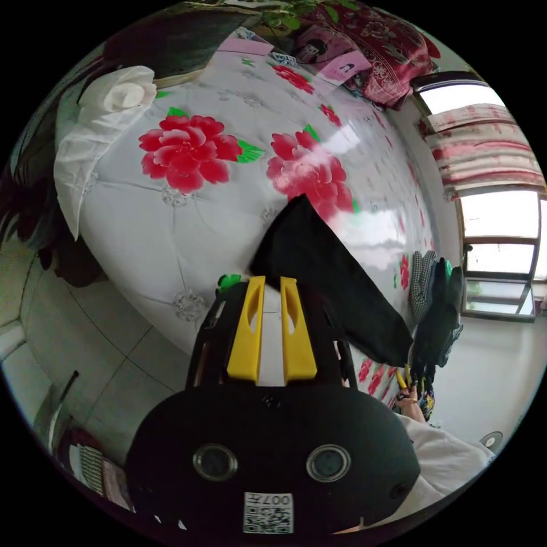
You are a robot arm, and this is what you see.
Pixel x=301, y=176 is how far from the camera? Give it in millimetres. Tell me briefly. About 271 mm.
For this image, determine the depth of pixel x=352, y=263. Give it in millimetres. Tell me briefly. Around 340 mm.
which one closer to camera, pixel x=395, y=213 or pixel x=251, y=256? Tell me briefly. Closer: pixel x=251, y=256
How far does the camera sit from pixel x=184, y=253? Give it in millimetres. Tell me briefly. It's about 175 mm away.
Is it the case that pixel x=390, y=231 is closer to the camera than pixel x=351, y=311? Nope
